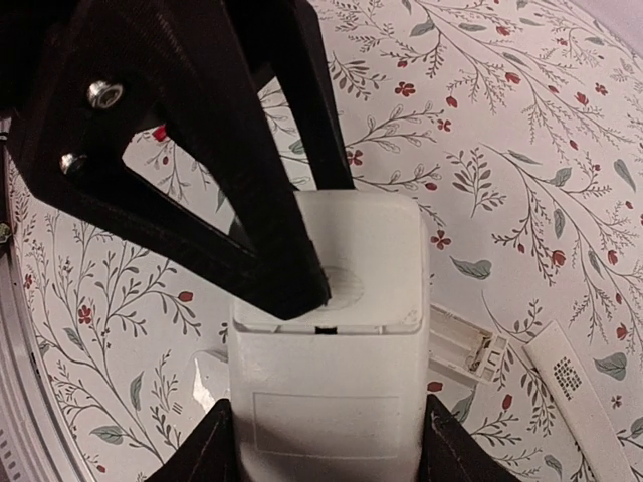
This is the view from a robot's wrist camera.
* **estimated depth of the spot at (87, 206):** 6.6 centimetres
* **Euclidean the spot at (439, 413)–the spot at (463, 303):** 13.0 centimetres
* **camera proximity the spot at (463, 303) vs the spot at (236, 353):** The spot at (236, 353)
